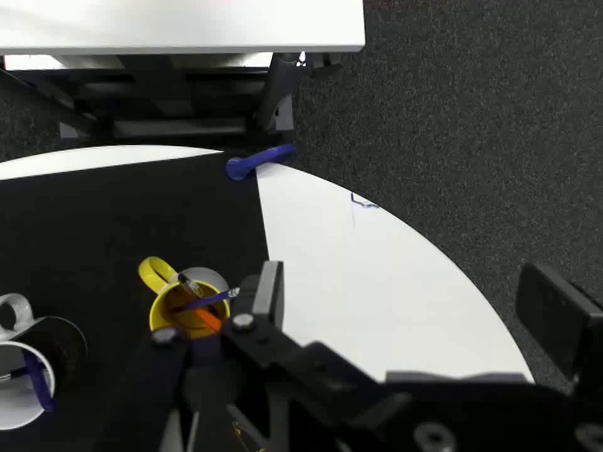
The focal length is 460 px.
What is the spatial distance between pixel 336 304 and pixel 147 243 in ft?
0.805

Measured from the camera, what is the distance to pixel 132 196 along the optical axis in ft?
1.787

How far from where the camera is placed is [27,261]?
53.3 centimetres

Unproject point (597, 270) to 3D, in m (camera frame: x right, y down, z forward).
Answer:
(0.997, 0.151, 1.503)

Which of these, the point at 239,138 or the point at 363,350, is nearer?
the point at 363,350

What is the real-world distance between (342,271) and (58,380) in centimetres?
33.6

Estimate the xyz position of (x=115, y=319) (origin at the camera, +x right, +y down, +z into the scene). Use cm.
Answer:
(-21.8, 11.0, 55.1)

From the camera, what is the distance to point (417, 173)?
4.546 feet

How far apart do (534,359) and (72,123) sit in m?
1.506

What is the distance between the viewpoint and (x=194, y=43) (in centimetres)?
54.0

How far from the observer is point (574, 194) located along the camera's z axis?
1464mm

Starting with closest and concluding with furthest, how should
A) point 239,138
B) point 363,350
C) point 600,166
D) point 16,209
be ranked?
point 16,209 → point 363,350 → point 239,138 → point 600,166

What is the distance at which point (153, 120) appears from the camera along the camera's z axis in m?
1.253

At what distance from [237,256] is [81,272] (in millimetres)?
177

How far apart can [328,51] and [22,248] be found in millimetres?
424

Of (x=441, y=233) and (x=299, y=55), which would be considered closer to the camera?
(x=299, y=55)

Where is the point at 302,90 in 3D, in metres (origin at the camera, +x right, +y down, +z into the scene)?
(0.004, -0.390, 1.324)

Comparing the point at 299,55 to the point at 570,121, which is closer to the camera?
the point at 299,55

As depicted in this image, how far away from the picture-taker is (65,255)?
538 mm

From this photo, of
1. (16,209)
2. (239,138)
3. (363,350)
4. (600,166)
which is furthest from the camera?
(600,166)

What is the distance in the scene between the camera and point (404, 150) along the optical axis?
137.4cm

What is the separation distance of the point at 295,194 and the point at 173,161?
0.151 meters

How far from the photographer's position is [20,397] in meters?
0.515
